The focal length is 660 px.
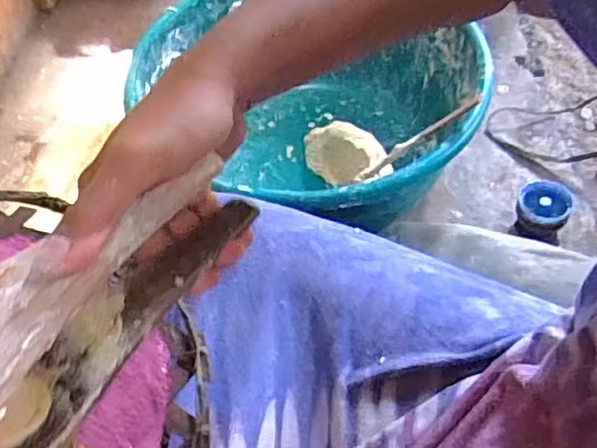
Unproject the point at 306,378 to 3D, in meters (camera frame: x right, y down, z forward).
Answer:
(0.006, 0.127, 0.537)

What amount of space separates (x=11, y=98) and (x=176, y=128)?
0.869 metres

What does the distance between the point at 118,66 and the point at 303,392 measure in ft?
2.377

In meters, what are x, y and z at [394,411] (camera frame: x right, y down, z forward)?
(0.074, 0.145, 0.506)

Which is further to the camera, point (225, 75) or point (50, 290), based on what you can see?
point (225, 75)

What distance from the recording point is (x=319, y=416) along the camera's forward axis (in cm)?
52.4

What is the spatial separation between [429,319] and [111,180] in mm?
332

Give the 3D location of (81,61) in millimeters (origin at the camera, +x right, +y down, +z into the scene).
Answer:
(-358, -267, 1075)

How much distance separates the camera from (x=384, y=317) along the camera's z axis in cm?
54.0

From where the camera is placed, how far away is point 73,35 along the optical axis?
116.3 centimetres

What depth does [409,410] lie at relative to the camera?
0.504 m

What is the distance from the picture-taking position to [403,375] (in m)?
0.512

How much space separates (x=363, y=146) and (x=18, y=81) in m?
0.611

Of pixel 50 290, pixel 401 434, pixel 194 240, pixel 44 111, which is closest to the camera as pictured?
pixel 50 290

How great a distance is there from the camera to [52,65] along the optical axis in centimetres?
106.3

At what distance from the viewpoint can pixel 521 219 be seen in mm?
812

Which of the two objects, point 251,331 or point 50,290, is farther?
point 251,331

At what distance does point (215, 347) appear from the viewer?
540mm

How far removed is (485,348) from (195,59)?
1.077ft

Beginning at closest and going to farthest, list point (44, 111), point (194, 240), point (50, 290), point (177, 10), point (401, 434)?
point (50, 290), point (194, 240), point (401, 434), point (177, 10), point (44, 111)

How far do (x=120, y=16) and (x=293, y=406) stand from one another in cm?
92.1

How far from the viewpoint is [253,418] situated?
20.27 inches

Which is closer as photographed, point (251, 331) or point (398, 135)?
point (251, 331)
